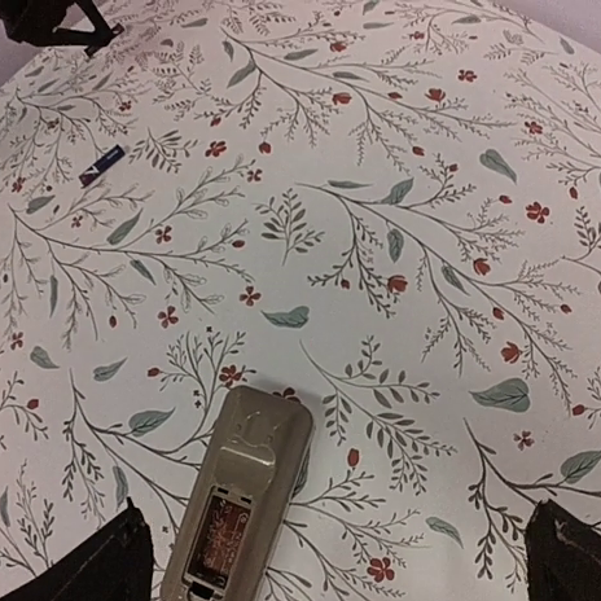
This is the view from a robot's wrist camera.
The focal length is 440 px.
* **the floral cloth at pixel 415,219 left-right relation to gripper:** right
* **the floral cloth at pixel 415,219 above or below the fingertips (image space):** above
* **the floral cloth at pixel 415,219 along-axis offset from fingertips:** 20.8 cm
